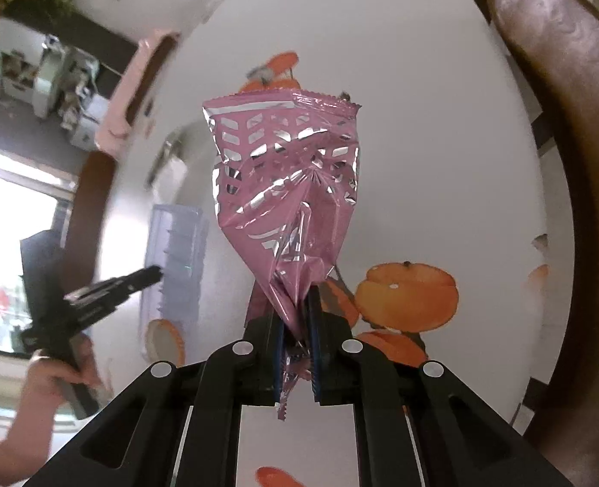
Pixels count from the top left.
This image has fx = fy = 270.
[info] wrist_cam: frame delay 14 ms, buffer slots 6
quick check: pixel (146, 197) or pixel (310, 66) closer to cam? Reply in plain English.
Of the two, pixel (146, 197) and pixel (310, 66), the one nearest the camera is pixel (310, 66).
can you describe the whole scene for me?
a black gripper holds a crinkled pink foil wrapper above a white table decorated with orange fruit-like pictures. on the left there's a clear plastic container and someone's hand holding another black device. brown seats are around the table, with a bright window off to the left.
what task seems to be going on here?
a gripper is picking up or moving a shiny pink wrapper over a table.
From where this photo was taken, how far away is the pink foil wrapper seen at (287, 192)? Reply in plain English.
The range from the camera to the pink foil wrapper seen at (287, 192) is 103 mm.
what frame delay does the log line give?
14 ms
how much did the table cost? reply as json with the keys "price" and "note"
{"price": null, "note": "can't tell the price from a photo"}
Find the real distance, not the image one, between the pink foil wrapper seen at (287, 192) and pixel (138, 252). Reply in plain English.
The estimated distance from pixel (138, 252) to the pink foil wrapper seen at (287, 192) is 367 mm.
